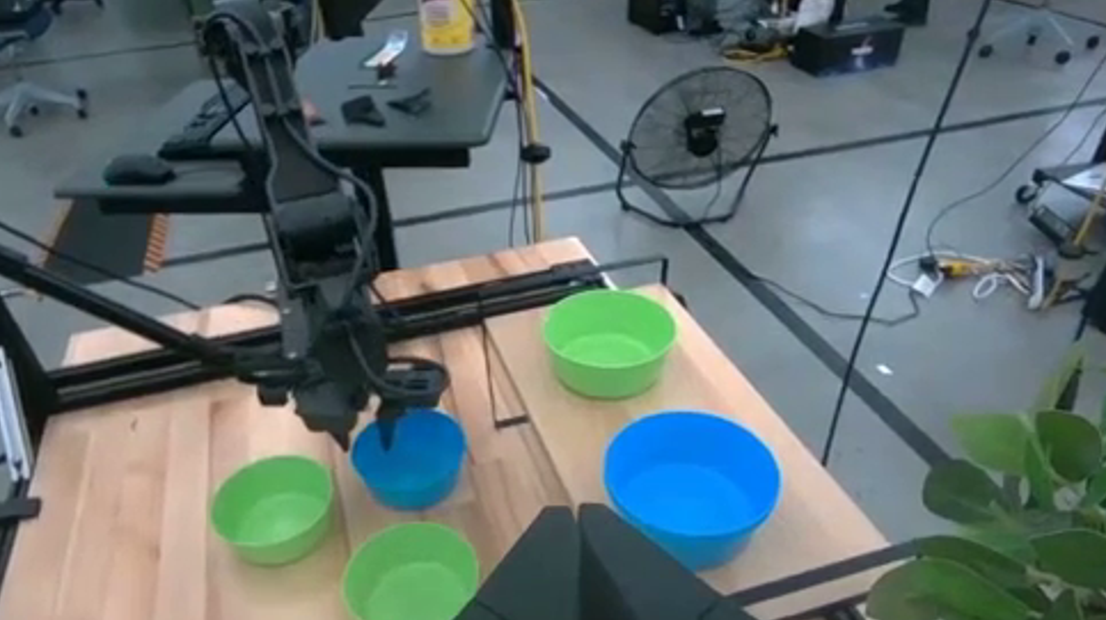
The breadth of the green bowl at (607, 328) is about 11.1 cm.
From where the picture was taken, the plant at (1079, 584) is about 22.8 cm away.
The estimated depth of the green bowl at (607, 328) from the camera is 70.3 cm.
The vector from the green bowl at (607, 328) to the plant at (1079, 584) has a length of 50.0 cm.
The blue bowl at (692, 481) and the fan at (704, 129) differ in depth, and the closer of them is the blue bowl.
